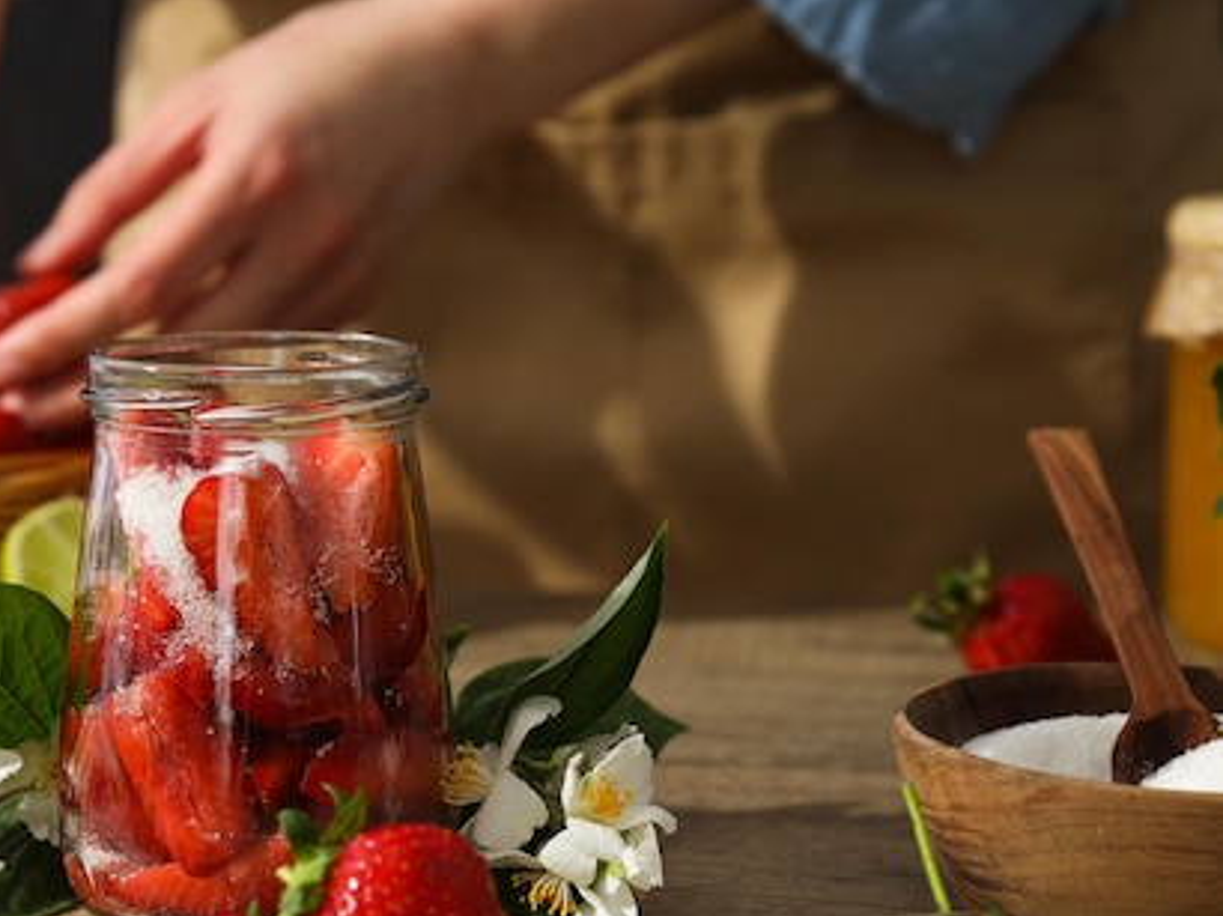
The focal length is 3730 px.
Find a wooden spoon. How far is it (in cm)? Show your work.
Position in the image: (1123, 610)
Opposite edges: (1060, 431), (1173, 756)
Span in pixels = sqrt((1173 - 1060)^2 + (756 - 431)^2) = 344 px
True span: about 7.6 cm
Distance = focal length * true span / span in pixels = 3730 * 7.6 / 344 = 82.4 cm
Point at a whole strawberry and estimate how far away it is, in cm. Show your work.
Position in the image: (1012, 619)
Opposite edges: (917, 598), (1111, 642)
Span in pixels = sqrt((1111 - 917)^2 + (642 - 598)^2) = 199 px
True span: about 5.4 cm
Distance = focal length * true span / span in pixels = 3730 * 5.4 / 199 = 101.2 cm
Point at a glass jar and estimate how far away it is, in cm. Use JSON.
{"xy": [243, 619], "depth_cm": 77.4}
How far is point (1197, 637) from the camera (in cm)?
106.6
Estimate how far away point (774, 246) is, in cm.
127.3
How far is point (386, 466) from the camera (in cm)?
79.4
